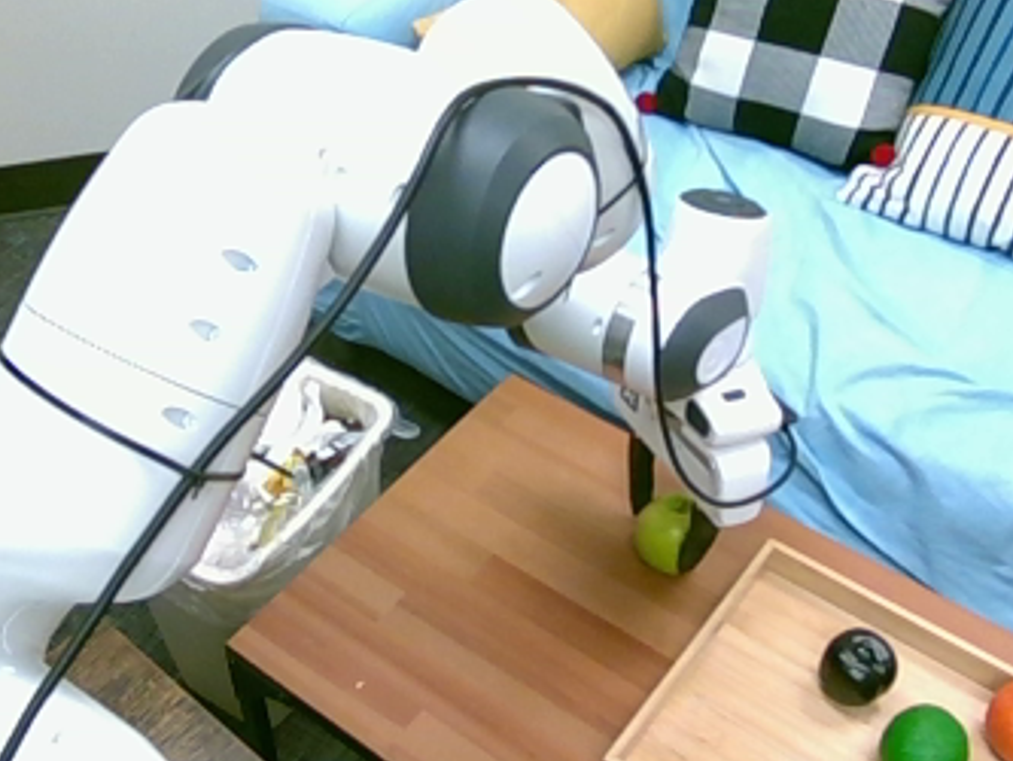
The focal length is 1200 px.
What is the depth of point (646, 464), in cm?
111.6
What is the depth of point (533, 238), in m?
0.498
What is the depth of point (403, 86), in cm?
52.2
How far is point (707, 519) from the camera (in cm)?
103.3
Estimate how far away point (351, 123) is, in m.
0.523
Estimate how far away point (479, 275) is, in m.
0.501
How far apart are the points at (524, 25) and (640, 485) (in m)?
0.621
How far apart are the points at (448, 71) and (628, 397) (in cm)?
61.7
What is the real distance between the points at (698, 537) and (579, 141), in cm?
60.7
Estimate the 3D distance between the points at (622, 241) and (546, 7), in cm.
14.8
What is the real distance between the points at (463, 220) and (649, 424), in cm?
61.9
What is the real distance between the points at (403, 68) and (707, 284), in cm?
41.1
